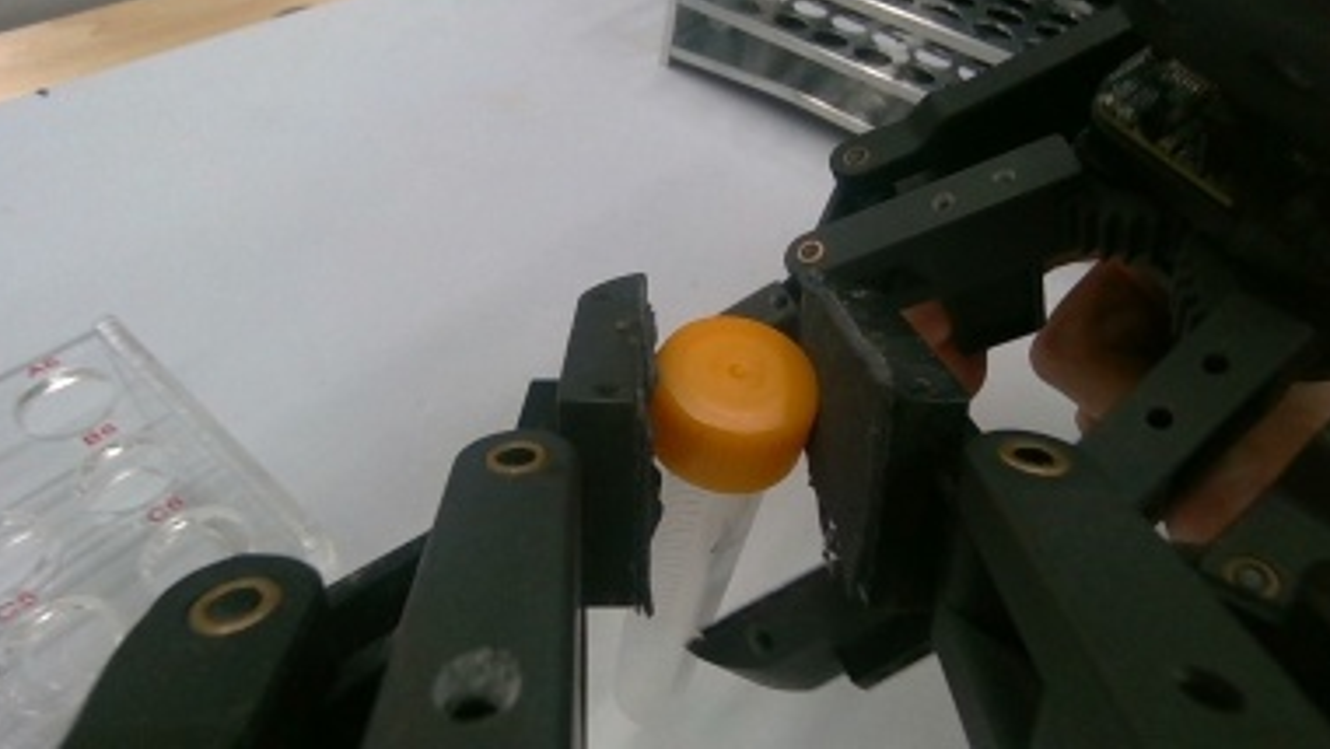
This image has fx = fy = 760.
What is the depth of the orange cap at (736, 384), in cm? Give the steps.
Actual size ≈ 2.2 cm
Endpoints: (720, 492), (747, 319)
Size in pixels = √((747 - 720)² + (492 - 319)²) = 175 px
Depth = focal length × actual size / size in pixels = 760 × 2.2 / 175 = 9.6 cm
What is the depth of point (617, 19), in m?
0.46
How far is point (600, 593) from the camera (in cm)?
8.2
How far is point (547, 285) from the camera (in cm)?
29.7
